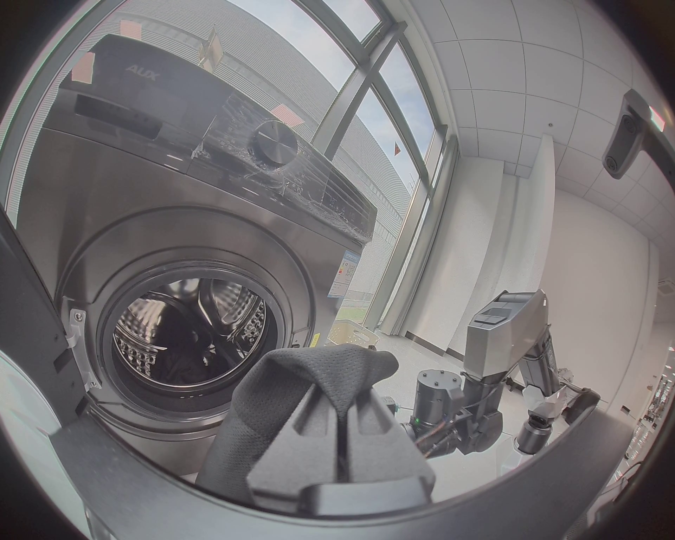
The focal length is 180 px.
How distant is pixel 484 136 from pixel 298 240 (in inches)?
115.71

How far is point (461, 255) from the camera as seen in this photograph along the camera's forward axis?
2010mm

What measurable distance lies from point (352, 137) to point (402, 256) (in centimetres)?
132.2

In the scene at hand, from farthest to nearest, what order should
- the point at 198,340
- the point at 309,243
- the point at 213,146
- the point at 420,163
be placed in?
the point at 420,163 → the point at 198,340 → the point at 309,243 → the point at 213,146

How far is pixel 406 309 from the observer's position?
2.102m

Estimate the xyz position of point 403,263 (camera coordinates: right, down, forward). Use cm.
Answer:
(74.1, -6.7, 197.3)

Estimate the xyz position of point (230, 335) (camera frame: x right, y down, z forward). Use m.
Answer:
(-0.372, 0.230, 0.562)

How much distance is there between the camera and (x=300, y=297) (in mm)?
352

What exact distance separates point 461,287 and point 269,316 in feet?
7.579

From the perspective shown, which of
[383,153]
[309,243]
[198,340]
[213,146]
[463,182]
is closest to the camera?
[213,146]

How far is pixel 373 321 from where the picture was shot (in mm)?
2020

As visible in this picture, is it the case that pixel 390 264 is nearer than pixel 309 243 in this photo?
No

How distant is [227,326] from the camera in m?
0.550

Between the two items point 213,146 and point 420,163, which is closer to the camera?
point 213,146

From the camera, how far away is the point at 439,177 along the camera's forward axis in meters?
2.072

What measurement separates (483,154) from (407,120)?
1.556 meters

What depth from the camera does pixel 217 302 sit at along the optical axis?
1.640 ft

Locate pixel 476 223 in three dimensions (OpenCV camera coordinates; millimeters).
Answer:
(1798, -592, 1951)

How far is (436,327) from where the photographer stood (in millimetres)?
2038

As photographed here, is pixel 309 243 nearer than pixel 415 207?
Yes

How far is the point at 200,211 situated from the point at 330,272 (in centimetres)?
25.7

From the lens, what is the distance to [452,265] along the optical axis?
6.717 feet

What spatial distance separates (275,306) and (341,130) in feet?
3.261
